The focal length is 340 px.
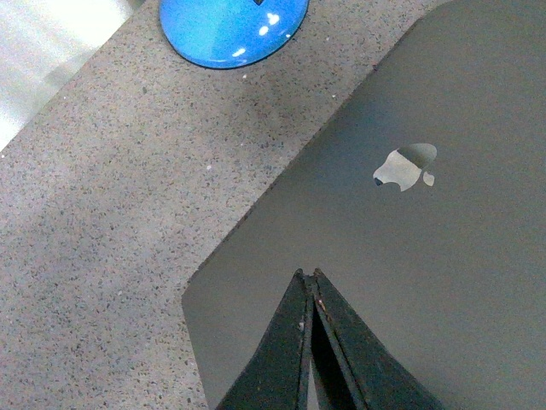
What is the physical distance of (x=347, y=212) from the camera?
0.768 ft

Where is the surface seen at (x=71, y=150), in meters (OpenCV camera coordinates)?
(-0.179, -0.053, 0.301)

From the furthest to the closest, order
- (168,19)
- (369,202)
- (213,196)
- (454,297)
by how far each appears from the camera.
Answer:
(168,19)
(213,196)
(369,202)
(454,297)

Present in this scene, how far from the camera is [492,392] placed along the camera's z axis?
0.187 m

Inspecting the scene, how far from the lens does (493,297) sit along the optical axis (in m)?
0.197

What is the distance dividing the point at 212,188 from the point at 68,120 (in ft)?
0.532

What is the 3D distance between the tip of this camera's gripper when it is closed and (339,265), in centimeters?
13.0

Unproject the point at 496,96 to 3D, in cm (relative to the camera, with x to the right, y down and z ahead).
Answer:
(15.2, -7.7, 22.9)

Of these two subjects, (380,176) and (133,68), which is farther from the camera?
(133,68)

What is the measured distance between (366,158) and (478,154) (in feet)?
0.233

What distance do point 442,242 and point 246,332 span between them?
0.459 feet

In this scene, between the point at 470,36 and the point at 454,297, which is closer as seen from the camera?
the point at 454,297

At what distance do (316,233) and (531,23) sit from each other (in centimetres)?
21.1

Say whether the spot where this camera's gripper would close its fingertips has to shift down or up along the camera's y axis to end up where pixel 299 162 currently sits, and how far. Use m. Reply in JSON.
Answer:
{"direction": "up", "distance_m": 0.056}

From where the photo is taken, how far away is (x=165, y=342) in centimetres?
24.2

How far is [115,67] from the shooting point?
0.316m

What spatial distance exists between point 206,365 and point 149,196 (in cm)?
13.6

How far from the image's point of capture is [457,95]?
0.775 ft

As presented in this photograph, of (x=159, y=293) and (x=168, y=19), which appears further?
(x=168, y=19)

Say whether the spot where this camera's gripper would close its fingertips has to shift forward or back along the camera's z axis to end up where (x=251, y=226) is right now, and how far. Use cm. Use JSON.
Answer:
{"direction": "forward", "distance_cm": 14.5}

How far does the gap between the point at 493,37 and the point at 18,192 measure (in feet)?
1.326

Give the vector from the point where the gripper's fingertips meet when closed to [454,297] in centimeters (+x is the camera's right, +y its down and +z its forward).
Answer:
(10.0, 3.1, 10.1)

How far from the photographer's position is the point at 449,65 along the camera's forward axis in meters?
0.245

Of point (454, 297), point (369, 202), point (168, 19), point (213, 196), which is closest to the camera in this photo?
point (454, 297)

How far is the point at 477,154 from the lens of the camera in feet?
0.727

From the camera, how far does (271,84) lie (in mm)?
279

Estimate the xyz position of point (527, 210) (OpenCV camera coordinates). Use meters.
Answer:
(0.155, 0.000, 0.205)
